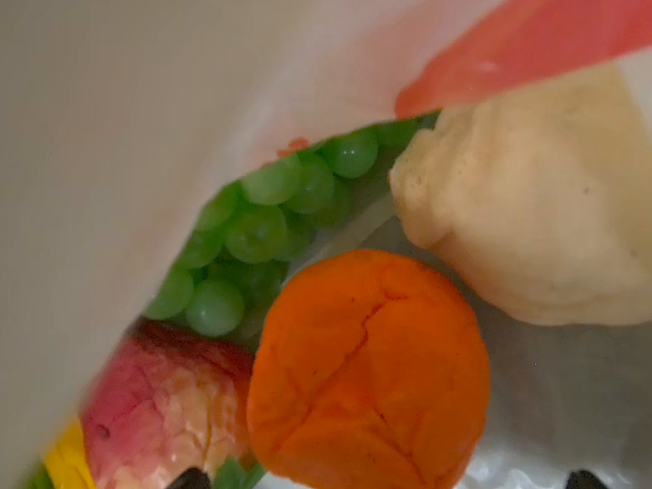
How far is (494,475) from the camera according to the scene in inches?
5.30

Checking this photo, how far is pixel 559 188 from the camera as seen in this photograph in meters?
0.083

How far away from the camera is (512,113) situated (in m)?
0.091

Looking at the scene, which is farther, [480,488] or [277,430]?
[480,488]

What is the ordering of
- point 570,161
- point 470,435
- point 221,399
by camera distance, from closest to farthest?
point 570,161
point 470,435
point 221,399

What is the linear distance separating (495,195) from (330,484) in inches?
3.05

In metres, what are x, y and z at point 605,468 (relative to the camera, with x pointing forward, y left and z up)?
(0.124, -0.089, -0.067)

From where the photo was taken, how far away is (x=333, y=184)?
0.139 m

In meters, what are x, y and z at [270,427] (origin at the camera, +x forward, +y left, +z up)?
(0.112, 0.013, -0.043)

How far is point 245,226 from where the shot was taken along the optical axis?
126 mm

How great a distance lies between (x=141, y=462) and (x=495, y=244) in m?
0.105

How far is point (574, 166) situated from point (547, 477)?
101 millimetres

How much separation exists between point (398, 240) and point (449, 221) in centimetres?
5.5

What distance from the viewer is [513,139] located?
89 mm

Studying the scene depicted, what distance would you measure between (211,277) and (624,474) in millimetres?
144

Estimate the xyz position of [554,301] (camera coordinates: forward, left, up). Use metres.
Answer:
(0.094, -0.054, -0.013)

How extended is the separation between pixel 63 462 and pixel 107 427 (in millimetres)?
36

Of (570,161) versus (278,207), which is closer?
(570,161)

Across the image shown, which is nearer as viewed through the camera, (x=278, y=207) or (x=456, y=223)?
(x=456, y=223)

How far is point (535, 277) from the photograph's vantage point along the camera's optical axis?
9.2 centimetres

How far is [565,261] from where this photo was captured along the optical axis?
8.7 centimetres

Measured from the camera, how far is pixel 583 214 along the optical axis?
0.082 metres

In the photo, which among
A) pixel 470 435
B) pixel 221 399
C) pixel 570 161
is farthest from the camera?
pixel 221 399
